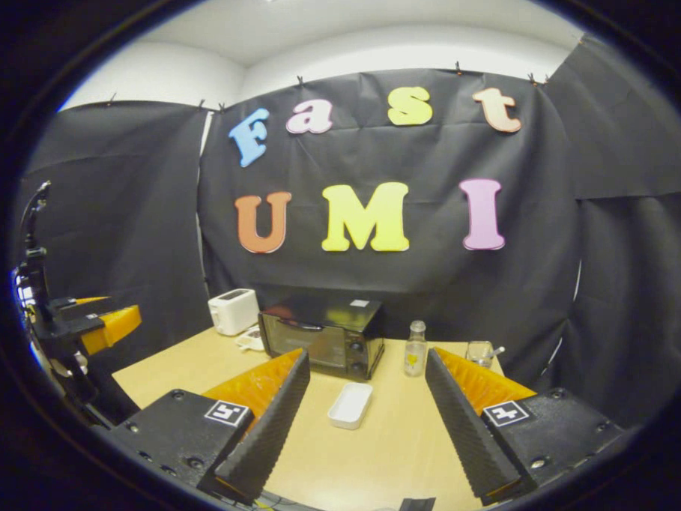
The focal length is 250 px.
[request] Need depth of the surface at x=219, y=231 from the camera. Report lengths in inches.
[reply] around 44.5 inches
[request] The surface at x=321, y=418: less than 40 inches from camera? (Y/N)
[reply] Y
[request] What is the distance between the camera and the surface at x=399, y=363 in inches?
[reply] around 25.7 inches
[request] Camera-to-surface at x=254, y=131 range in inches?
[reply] around 41.2 inches
